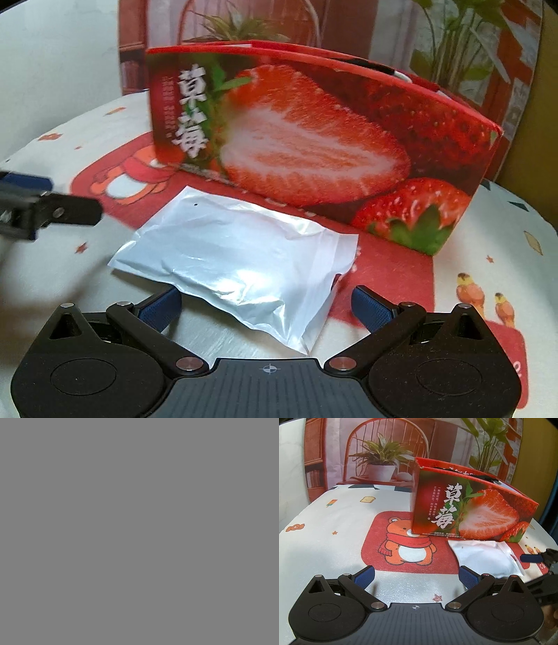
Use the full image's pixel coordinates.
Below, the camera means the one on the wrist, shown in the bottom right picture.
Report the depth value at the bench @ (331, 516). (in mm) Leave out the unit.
260
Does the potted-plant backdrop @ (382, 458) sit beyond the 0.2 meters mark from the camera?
yes
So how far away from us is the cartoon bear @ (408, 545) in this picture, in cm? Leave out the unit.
22.2
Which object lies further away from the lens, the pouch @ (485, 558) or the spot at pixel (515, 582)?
pouch @ (485, 558)
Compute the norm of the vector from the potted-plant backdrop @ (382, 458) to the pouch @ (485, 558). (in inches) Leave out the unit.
22.0
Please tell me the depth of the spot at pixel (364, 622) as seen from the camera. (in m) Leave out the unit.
0.045
